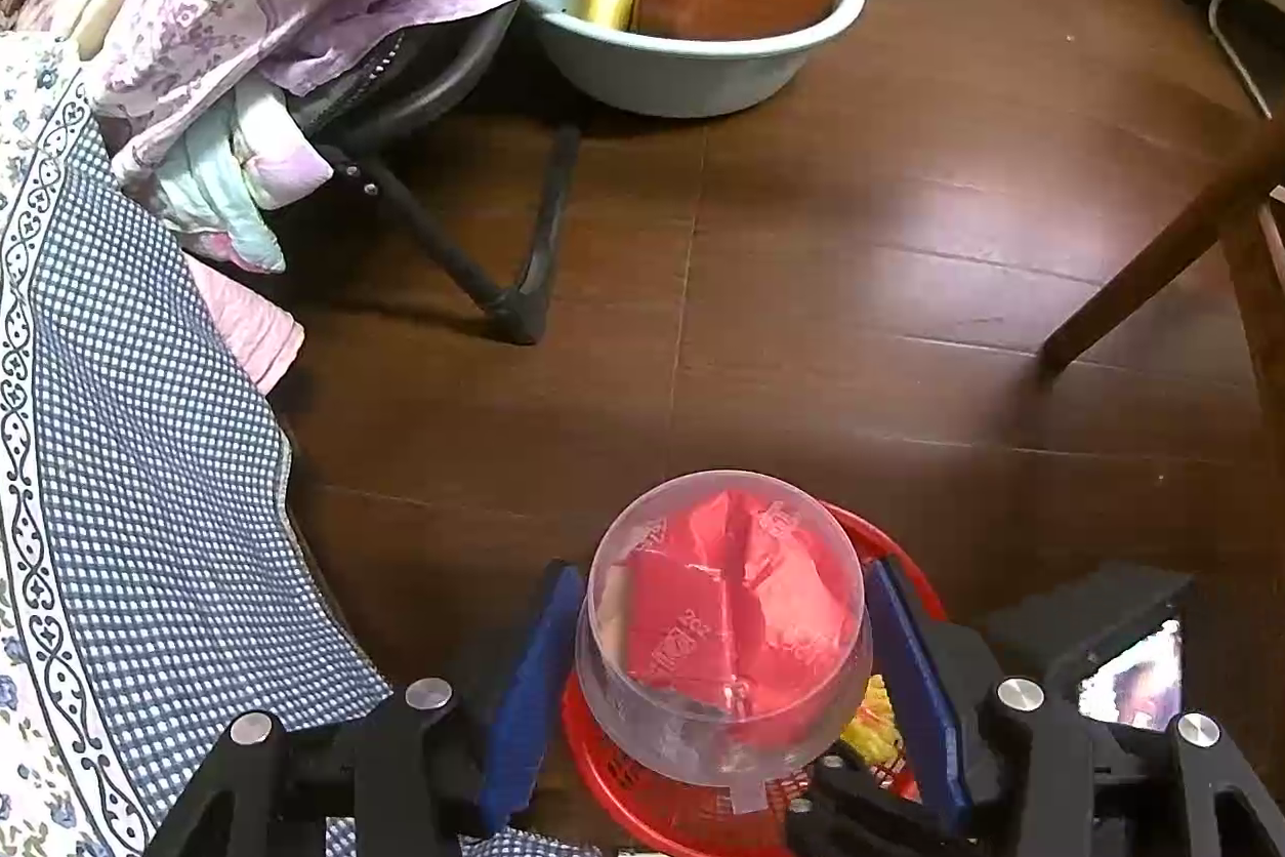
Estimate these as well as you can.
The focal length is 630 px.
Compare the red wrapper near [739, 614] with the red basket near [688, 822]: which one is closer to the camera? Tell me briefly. The red wrapper is closer.
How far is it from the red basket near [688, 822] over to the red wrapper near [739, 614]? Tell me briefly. Somewhere around 0.293 m.
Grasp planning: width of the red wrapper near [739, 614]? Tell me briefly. I'd estimate 0.035 m.
